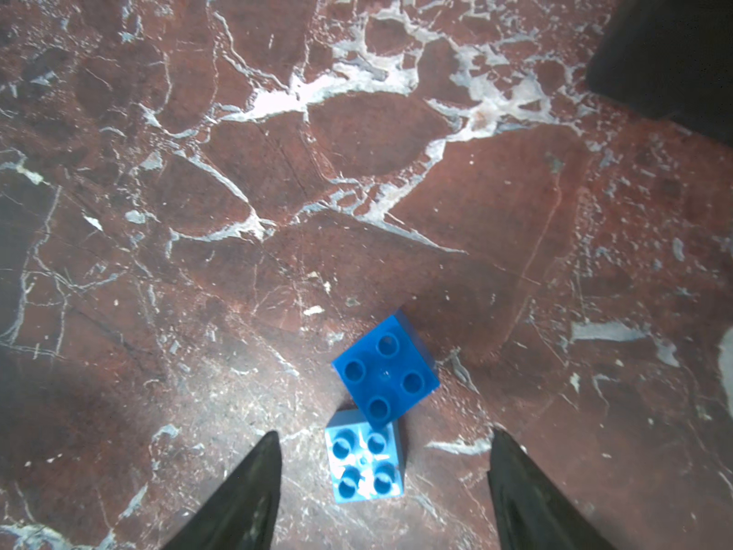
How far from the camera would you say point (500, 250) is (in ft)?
0.50

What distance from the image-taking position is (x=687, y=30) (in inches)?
3.86

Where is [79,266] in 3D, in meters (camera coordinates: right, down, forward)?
(-0.169, -0.005, 0.193)

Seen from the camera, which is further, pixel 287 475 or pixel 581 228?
pixel 287 475

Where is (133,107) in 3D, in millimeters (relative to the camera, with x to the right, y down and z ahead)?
(-139, -94, 191)

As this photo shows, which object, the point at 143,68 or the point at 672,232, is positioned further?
the point at 143,68

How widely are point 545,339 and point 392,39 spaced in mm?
168

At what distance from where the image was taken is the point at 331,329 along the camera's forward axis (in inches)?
6.54

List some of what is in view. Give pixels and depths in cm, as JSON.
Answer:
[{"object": "light blue square", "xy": [363, 460], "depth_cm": 14.3}]

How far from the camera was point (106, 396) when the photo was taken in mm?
187

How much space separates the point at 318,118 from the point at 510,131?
0.335 ft

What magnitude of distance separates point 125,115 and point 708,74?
28.6cm

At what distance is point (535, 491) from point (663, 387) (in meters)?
0.12

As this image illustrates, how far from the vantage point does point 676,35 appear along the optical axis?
10.1 centimetres

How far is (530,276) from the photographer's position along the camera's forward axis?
5.89 inches

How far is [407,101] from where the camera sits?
0.534ft

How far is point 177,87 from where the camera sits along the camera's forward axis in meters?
0.19
